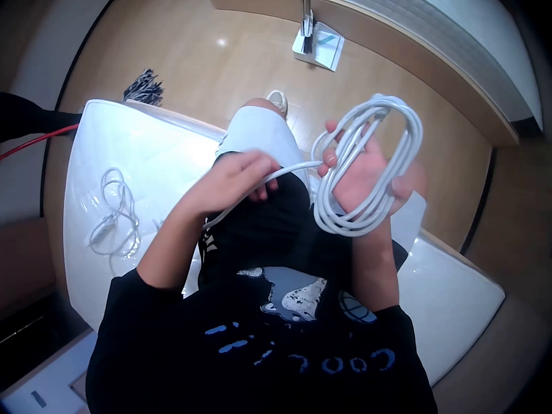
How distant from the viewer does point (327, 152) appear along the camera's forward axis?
244 mm

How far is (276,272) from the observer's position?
1.041 feet

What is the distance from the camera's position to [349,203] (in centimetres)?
28.8

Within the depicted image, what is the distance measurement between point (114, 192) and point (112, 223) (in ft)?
0.357

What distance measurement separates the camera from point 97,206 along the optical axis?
0.544 m

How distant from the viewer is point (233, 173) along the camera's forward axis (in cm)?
26.7

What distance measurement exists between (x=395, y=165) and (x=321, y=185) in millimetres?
101

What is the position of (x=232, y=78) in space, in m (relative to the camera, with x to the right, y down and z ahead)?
(-0.209, -0.653, 0.916)

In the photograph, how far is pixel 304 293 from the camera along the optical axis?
12.38 inches

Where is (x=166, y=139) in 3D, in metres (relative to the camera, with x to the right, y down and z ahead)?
(-0.296, -0.184, 0.502)

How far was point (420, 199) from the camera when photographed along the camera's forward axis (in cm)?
38.1

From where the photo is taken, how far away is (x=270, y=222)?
39.3cm

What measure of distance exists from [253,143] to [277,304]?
11.13 inches

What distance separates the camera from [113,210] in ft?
1.727

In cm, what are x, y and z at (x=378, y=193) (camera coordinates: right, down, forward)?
(13.5, -1.7, 25.4)

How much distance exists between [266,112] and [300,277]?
0.324 metres
